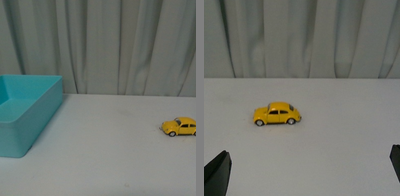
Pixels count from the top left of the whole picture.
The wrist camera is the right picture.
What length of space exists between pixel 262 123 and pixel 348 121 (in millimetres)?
206

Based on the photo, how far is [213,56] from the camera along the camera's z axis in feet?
1.996

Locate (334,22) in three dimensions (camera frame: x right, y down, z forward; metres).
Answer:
(0.088, -0.209, 0.573)

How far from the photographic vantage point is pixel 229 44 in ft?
2.018

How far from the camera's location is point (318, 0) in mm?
540

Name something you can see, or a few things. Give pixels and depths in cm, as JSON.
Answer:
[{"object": "beetle toy", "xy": [276, 113], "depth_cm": 45.7}]

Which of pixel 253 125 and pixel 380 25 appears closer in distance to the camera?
pixel 253 125

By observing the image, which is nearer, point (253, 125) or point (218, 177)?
point (218, 177)

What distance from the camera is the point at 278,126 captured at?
449mm

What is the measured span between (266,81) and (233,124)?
8.93 inches

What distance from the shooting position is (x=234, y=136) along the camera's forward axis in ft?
1.372

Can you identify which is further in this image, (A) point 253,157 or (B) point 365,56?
(B) point 365,56

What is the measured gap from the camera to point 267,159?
1.215 feet

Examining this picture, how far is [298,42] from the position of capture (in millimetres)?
618

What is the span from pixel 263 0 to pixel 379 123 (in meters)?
0.443

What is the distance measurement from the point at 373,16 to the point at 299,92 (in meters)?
0.294

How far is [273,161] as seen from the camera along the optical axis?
0.368m

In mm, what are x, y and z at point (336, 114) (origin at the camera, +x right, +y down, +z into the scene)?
(87, 41, 514)
